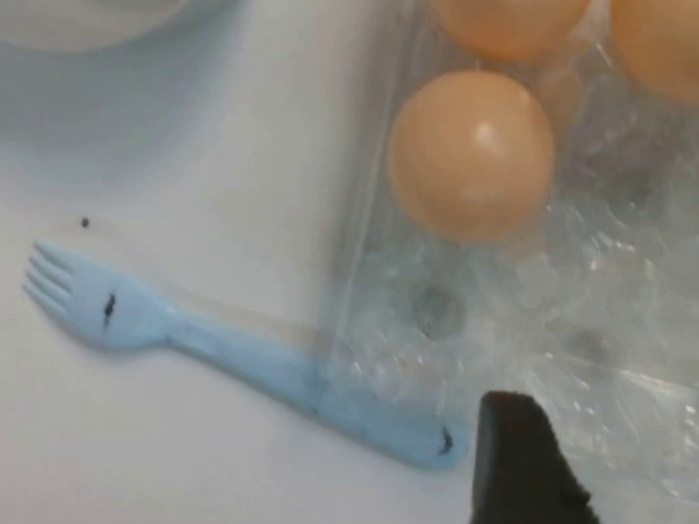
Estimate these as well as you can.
the blue plastic fork at (199, 332) distance from lens:
0.279 metres
lens-to-crinkly egg box at (596, 342) distance:
0.244 metres
the spot at (579, 420) depth value:
0.250 metres
camera depth of the spot at (96, 184):
0.283 metres
the spot at (354, 102)/the spot at (488, 84) farther from lens:
the spot at (354, 102)
the spot at (243, 240) camera depth:
0.273 metres
the spot at (578, 79) depth from viewpoint:
0.232 metres
d(the blue plastic fork at (199, 332), the spot at (243, 240)):
0.036 metres
